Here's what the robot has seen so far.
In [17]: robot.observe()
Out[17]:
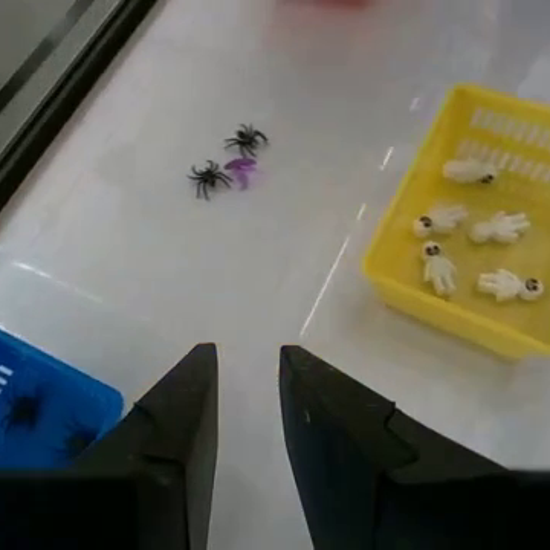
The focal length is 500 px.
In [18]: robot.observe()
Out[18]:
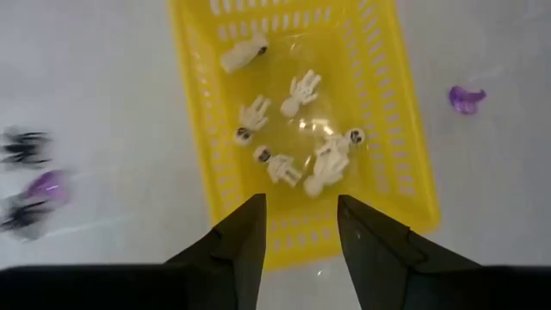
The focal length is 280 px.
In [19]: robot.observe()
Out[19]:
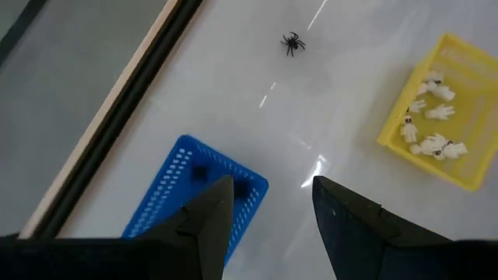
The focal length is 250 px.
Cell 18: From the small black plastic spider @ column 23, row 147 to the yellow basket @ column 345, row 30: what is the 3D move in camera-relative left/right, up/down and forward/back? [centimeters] right 21.6; up 7.7; back 0.2
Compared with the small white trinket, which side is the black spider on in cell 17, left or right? left
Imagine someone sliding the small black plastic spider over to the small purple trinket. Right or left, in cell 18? right
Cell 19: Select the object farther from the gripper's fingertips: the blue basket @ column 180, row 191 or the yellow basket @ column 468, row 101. yellow basket
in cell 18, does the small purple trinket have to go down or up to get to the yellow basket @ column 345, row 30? up
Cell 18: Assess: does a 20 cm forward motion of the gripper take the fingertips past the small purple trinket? Yep.
